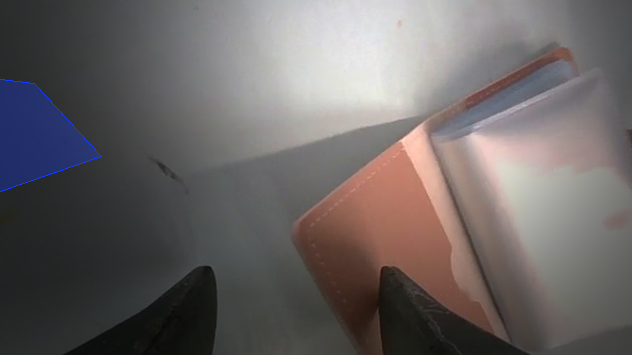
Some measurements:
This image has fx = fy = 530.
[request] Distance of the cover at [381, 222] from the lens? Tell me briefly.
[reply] The camera is separated from the cover at [381, 222] by 18.0 cm.
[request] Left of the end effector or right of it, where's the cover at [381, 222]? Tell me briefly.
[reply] Relative to the gripper, the cover at [381, 222] is on the right.
